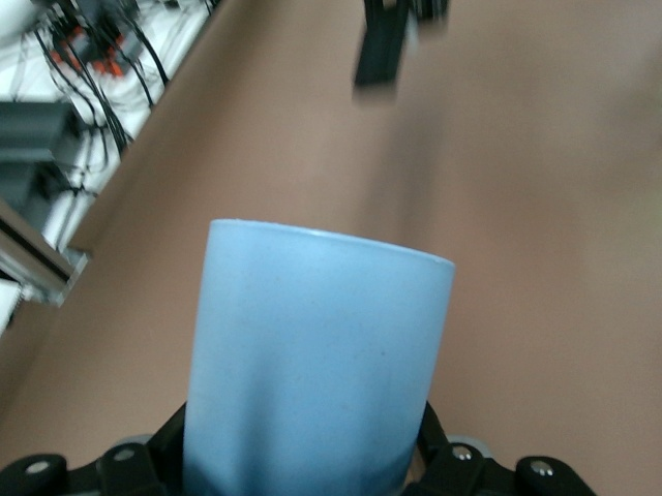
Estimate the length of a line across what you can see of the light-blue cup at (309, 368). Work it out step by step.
True size ≈ 6.4 cm
Edge pixels: (193, 354), (429, 384)
Size in pixels = √((429 - 193)² + (384 - 354)²) = 238 px
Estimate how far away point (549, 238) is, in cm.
58.2
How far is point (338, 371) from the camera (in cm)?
9.1
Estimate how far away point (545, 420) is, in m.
0.47
